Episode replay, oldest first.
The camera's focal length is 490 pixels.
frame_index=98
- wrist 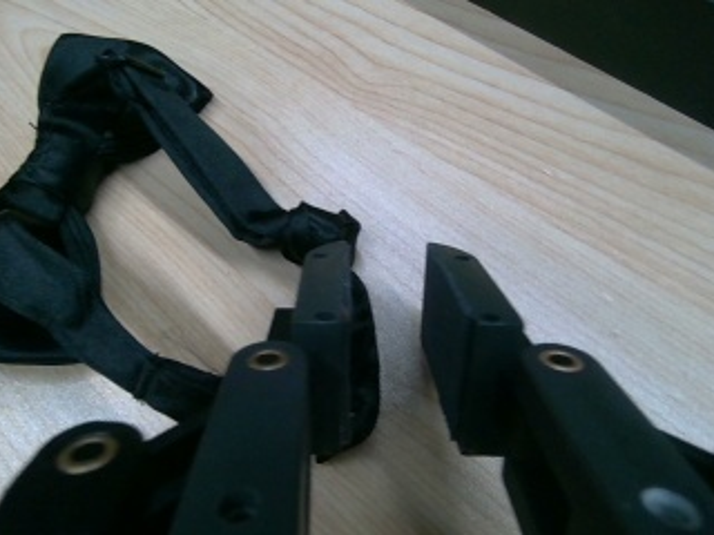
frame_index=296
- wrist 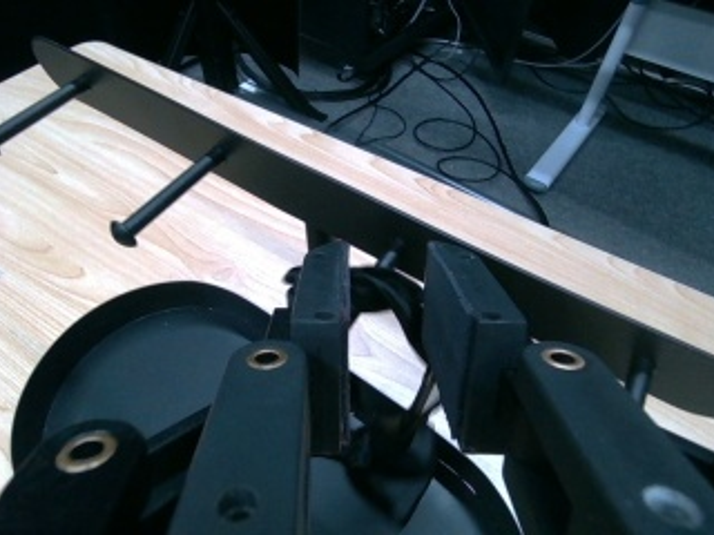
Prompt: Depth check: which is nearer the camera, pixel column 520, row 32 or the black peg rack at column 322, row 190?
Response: the black peg rack at column 322, row 190

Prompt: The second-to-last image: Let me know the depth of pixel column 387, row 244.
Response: 12 centimetres

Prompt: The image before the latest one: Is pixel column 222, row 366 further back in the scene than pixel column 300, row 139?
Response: nope

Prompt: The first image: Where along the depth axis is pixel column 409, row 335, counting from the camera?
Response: 11 centimetres

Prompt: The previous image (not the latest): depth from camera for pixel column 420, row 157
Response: 14 centimetres

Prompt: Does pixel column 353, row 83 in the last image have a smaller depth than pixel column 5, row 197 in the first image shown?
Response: nope

